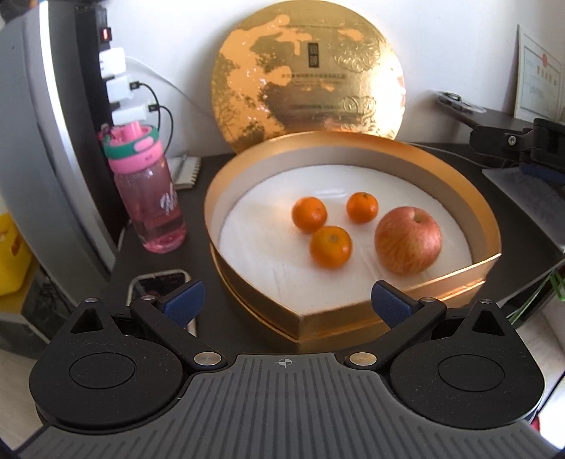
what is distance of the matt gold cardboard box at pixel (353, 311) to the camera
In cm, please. 19 centimetres, roughly.
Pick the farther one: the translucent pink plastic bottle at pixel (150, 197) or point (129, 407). the translucent pink plastic bottle at pixel (150, 197)
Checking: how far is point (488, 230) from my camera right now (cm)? Approximately 25 centimetres.
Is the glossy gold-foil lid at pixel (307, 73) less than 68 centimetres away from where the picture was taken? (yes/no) yes
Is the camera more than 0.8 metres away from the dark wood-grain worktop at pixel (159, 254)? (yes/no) no
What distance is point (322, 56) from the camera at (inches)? I'd estimate 15 inches.
